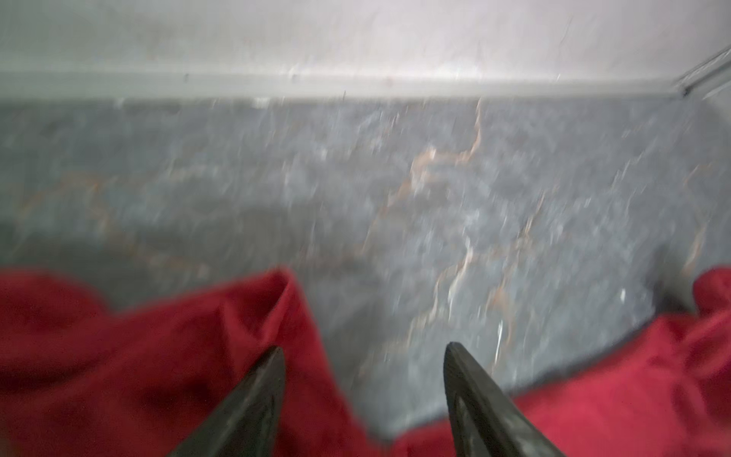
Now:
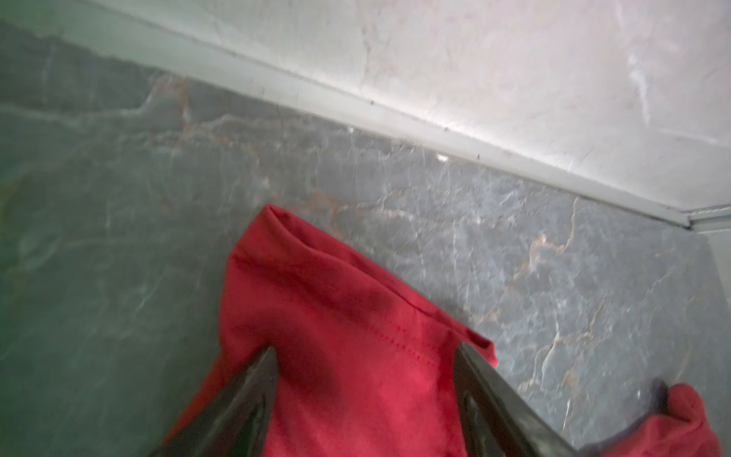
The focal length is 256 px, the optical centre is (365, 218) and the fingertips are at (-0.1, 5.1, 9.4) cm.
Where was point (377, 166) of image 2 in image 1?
[161, 129]
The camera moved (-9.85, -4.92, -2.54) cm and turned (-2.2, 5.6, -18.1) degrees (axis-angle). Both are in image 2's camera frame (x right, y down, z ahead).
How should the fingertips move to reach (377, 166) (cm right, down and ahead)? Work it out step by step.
In image 1: (161, 129)
Lens distortion: small
Corrected for the turn = (161, 129) rotated by (2.2, -5.6, 18.1) degrees = (157, 40)
Parallax in x = 157 - 377 = -220 px
Pixels from centre = 157 - 365 = -208 px
Depth = (focal length * move right - pixels from centre * move ahead) / parallax = (256 * (-9.85) - (-208) * (-2.54)) / (-220) = (-2521.6 - 528.32) / (-220) = -3049.92 / (-220) = 13.9 cm
Right of the camera ~ 0.6 cm
Down from the camera ~ -2.6 cm
Offset = (right, down, depth) - fingertips = (0.6, -2.6, 13.9) - (-0.1, 5.1, 9.4) = (0.7, -7.7, 4.5) cm
Is that point where the fingertips would close? no
